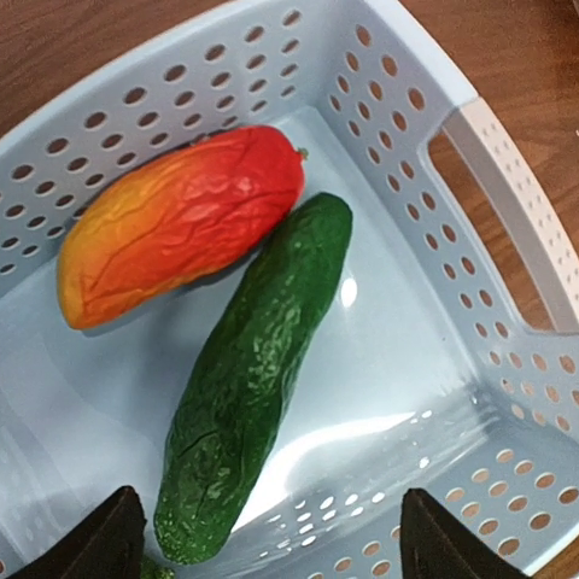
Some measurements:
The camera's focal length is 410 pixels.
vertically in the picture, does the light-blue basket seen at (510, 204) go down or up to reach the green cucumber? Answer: down
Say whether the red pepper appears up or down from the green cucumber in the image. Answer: up
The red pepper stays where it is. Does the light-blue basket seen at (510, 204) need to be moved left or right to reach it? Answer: left
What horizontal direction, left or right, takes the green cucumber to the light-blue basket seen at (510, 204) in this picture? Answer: right
